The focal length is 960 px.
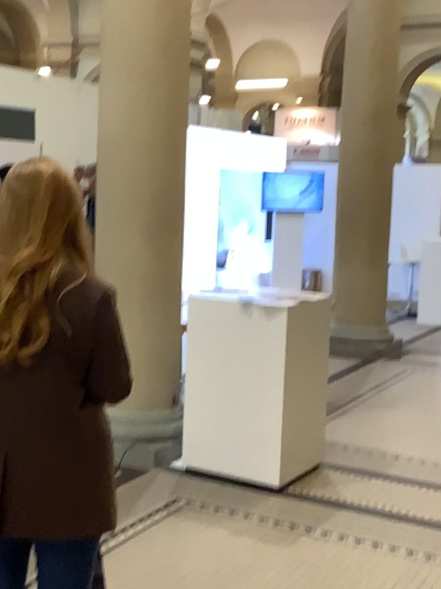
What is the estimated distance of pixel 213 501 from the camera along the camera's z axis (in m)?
4.89

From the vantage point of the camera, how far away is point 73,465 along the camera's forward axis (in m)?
2.33

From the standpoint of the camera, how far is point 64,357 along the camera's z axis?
2.26 metres

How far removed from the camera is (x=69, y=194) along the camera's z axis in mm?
2346

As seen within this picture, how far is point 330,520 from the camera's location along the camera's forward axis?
4707mm

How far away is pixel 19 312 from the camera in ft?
7.32

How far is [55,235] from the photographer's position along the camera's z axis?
231 centimetres
